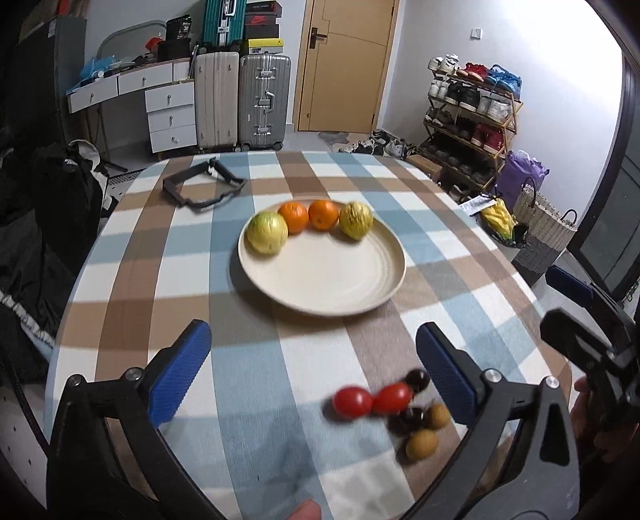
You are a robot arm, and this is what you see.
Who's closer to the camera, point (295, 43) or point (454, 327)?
Point (454, 327).
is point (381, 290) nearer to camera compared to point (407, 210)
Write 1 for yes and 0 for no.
1
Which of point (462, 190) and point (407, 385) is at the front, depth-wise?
Point (407, 385).
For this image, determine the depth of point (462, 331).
23.9 centimeters.
